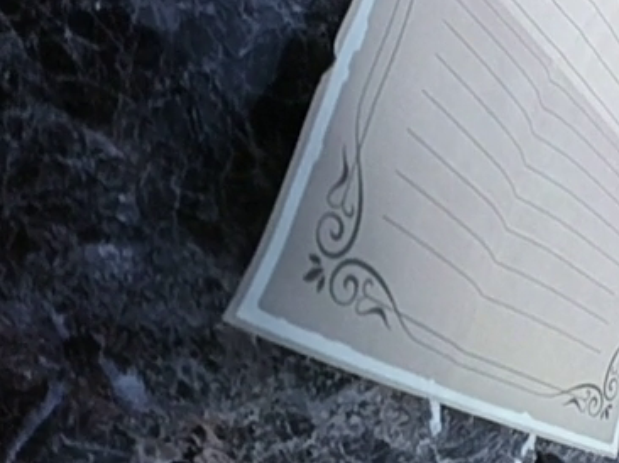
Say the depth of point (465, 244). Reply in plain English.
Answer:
The camera is separated from point (465, 244) by 16.0 cm.
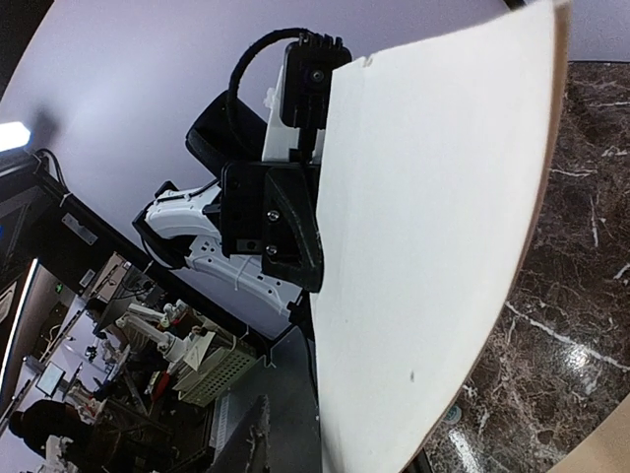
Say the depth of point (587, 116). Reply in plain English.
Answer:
The camera is separated from point (587, 116) by 41.5 cm.
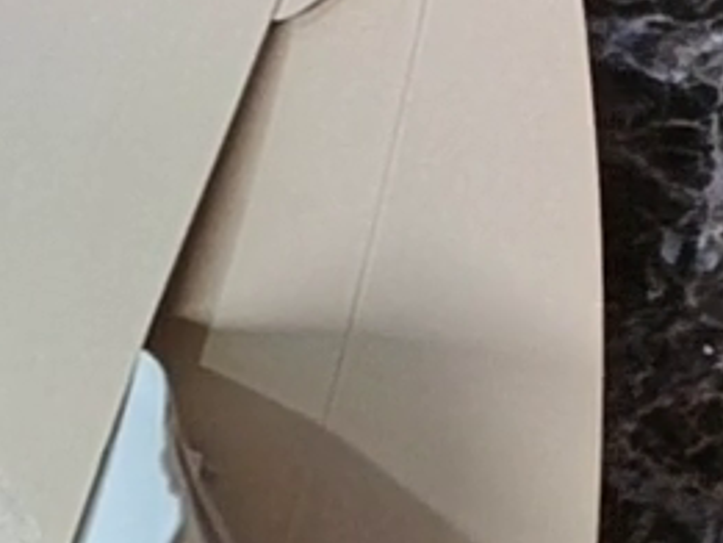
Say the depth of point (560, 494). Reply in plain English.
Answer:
The camera is separated from point (560, 494) by 9.3 cm.
